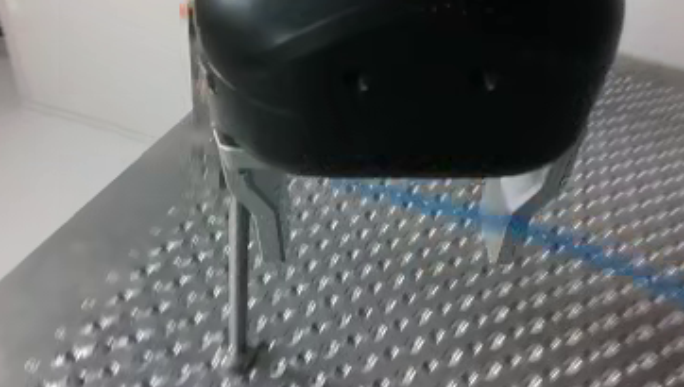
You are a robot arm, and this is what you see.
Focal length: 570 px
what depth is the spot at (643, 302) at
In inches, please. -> 13.5 in.
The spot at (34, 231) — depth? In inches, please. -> 51.5 in.
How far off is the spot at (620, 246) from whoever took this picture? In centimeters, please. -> 38.1 cm.
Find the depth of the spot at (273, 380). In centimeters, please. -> 27.2 cm.
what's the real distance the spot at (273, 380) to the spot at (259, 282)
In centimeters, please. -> 6.4 cm.
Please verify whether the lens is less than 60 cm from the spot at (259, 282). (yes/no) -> Yes.
